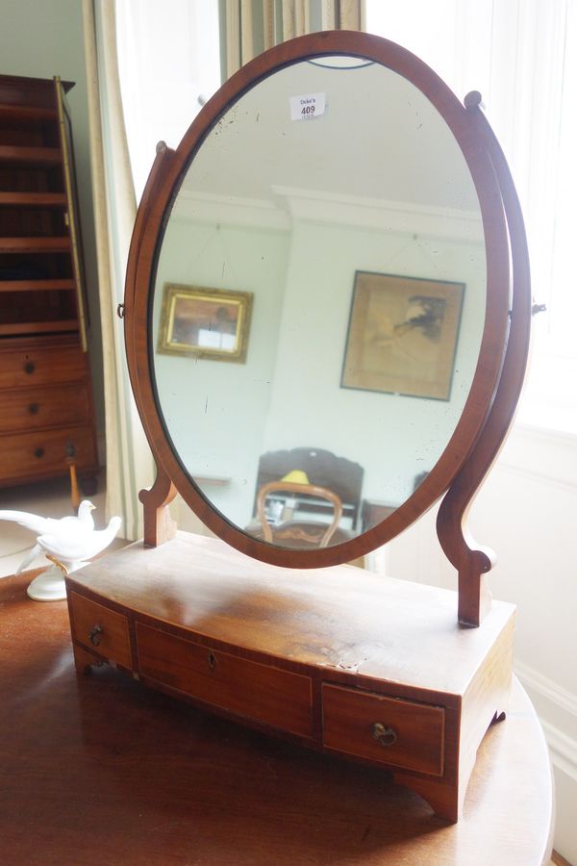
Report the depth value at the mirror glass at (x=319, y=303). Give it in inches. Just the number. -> 32.8
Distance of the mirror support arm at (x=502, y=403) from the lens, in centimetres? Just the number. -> 75.0
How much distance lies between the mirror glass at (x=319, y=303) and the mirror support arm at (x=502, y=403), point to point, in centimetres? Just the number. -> 18.3
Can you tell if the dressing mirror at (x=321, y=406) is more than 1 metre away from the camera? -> no
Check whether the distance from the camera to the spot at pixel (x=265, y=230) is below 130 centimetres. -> yes
